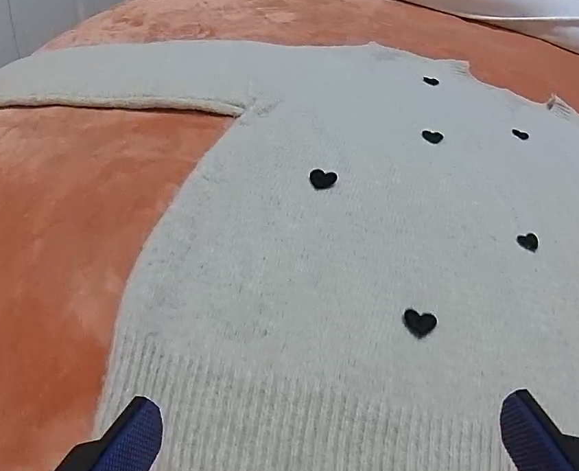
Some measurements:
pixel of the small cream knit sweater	(364,253)
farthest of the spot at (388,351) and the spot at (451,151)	The spot at (451,151)
